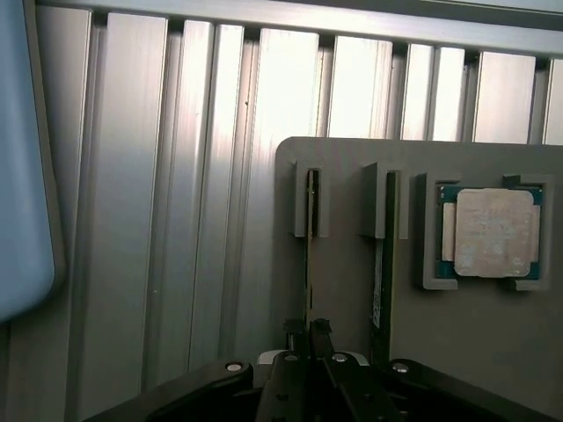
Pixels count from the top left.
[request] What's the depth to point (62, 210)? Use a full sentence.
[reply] As far as I can tell, point (62, 210) is 17.9 cm from the camera.
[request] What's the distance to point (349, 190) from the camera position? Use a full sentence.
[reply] Point (349, 190) appears at a camera distance of 17.9 cm.
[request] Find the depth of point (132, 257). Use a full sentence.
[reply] Point (132, 257) appears at a camera distance of 18.2 cm.
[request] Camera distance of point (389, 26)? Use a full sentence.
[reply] Along the camera's viewing axis, point (389, 26) is 18.5 cm out.
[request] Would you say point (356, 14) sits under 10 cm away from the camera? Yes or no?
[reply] No.
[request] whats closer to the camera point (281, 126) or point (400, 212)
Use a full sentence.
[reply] Comparing how far point (281, 126) and point (400, 212) are from the camera, the nearer is point (400, 212).
